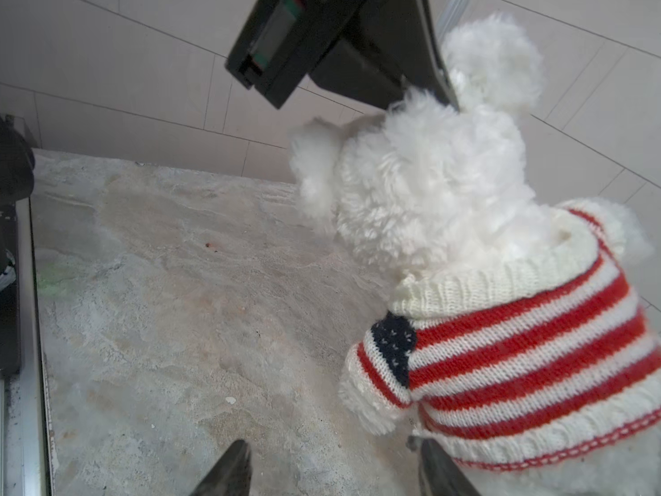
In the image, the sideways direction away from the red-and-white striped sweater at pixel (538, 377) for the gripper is left.
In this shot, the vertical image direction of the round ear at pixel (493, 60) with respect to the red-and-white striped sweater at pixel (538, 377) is up.
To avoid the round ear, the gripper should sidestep left.
